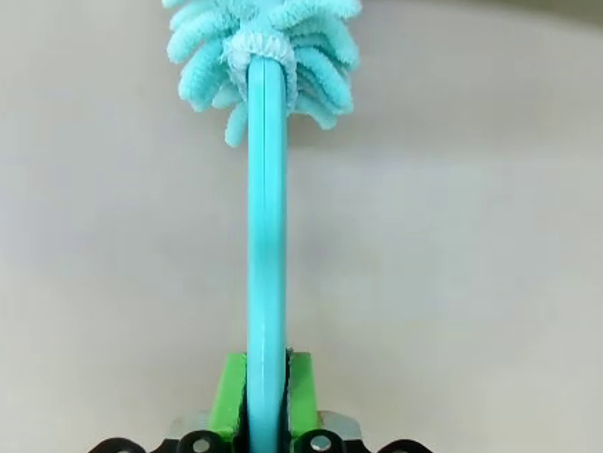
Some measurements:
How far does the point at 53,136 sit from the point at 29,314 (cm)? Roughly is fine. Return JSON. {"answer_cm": 11}
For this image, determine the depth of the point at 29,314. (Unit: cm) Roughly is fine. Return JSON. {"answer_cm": 27}
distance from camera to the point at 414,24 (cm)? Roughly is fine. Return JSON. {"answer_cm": 26}
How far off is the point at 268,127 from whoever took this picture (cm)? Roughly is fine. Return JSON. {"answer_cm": 13}
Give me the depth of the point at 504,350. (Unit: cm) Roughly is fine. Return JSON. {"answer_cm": 25}
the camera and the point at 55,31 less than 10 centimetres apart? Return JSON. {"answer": false}
